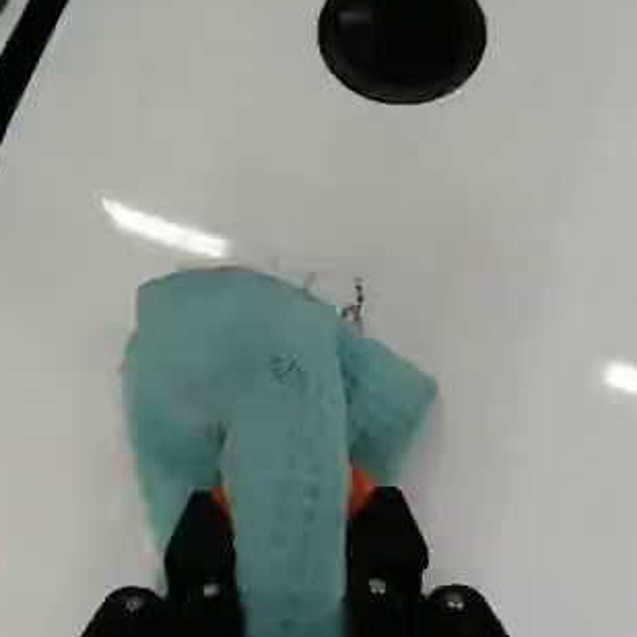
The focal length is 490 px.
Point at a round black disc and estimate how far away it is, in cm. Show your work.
Pixel: (403, 31)
Opposite edges: (318, 32), (485, 32)
Size in the image = 485 - 318 = 167 px
True size ~ 8.9 cm
Depth = focal length * true size / size in the image = 490 * 8.9 / 167 = 26.1 cm
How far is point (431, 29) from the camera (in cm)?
25.9
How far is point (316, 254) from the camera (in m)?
0.241
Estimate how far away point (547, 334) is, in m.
0.229
